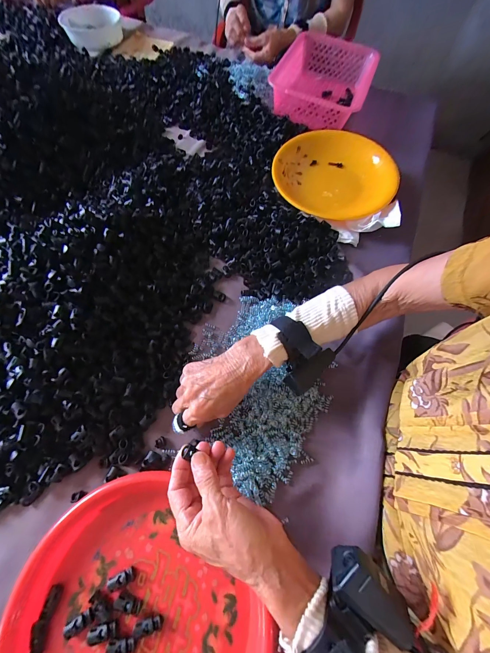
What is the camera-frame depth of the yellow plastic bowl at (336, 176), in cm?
54.0
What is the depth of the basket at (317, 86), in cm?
66.3
